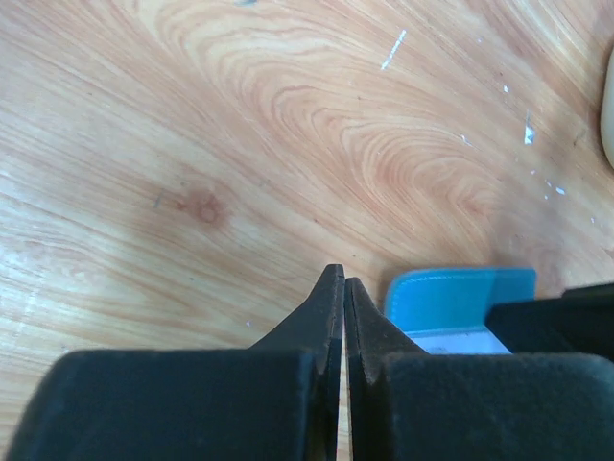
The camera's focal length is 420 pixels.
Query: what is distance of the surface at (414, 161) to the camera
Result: roughly 183 mm
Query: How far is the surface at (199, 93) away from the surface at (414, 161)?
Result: roughly 94 mm
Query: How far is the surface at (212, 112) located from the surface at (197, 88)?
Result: roughly 9 mm
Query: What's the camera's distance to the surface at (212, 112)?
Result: roughly 147 mm
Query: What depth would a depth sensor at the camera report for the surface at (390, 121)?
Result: roughly 177 mm
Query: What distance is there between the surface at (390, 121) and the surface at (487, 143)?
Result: roughly 60 mm
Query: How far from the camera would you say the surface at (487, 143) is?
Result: roughly 201 mm
